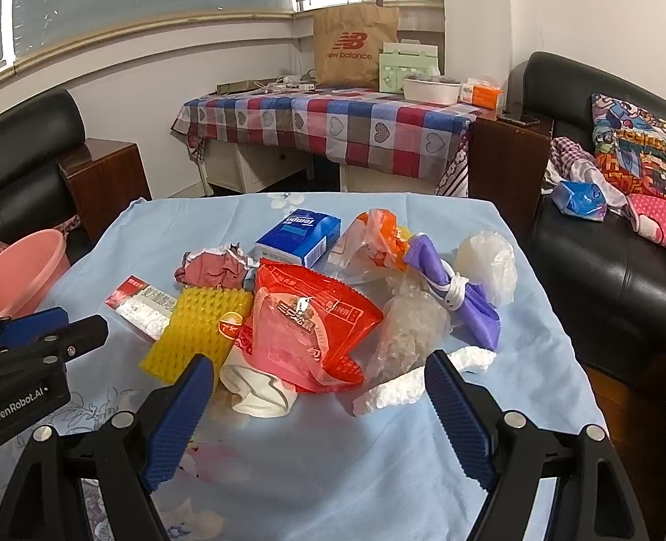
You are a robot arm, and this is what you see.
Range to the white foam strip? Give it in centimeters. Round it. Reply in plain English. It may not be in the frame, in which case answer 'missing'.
The depth of the white foam strip is 16 cm.
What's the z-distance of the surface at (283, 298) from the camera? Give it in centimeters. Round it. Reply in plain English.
The estimated depth of the surface at (283, 298) from the camera is 19 cm.
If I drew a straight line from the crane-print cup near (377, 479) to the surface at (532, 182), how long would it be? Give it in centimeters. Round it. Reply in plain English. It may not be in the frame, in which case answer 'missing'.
missing
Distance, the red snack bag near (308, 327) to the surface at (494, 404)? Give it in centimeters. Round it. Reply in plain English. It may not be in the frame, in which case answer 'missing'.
Going straight from the red snack bag near (308, 327) to the surface at (494, 404) covers 13 cm.
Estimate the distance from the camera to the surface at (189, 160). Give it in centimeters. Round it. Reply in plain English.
The surface at (189, 160) appears at a camera distance of 145 cm.
